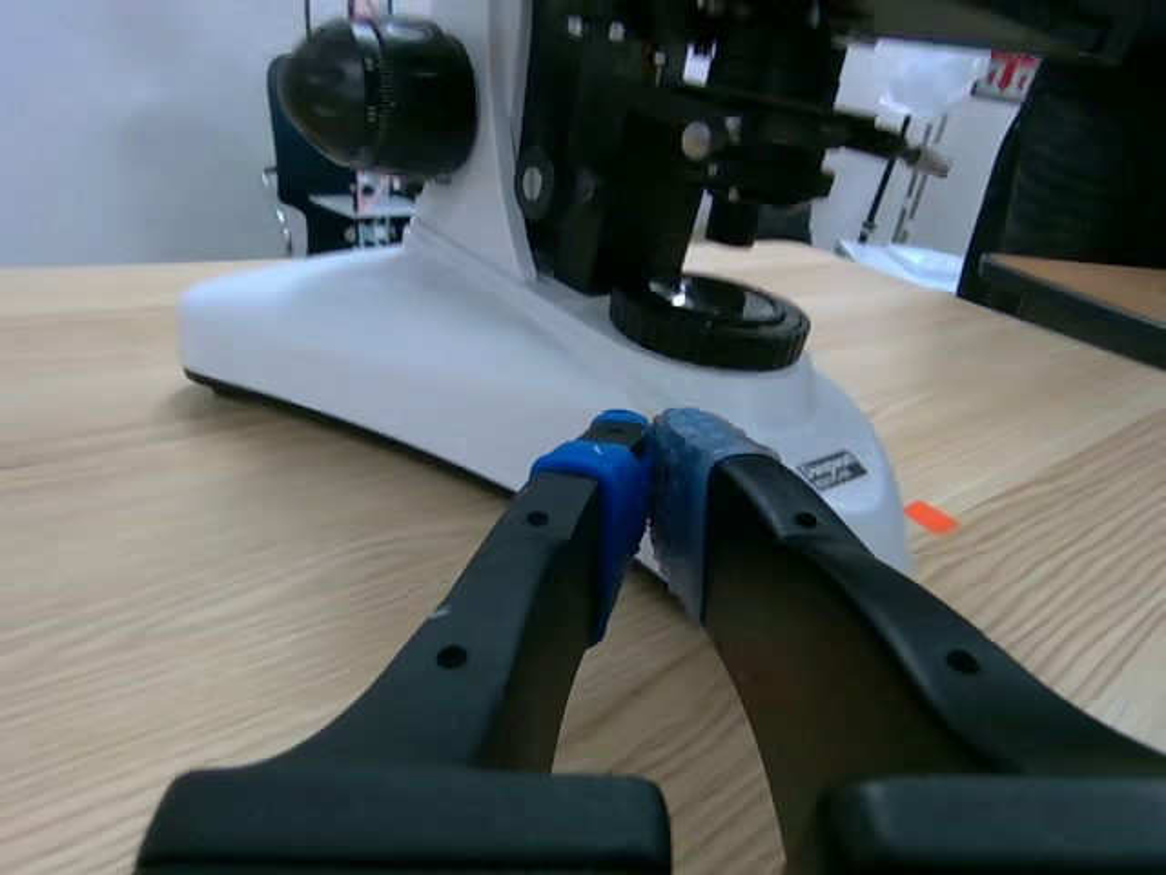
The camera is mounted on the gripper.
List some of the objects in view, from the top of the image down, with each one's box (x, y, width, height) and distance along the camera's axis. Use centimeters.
1. white microscope: [180, 0, 942, 572]; 23.1 cm
2. black chair: [262, 55, 93, 200]; 114.6 cm
3. orange sticker: [904, 501, 56, 33]; 30.5 cm

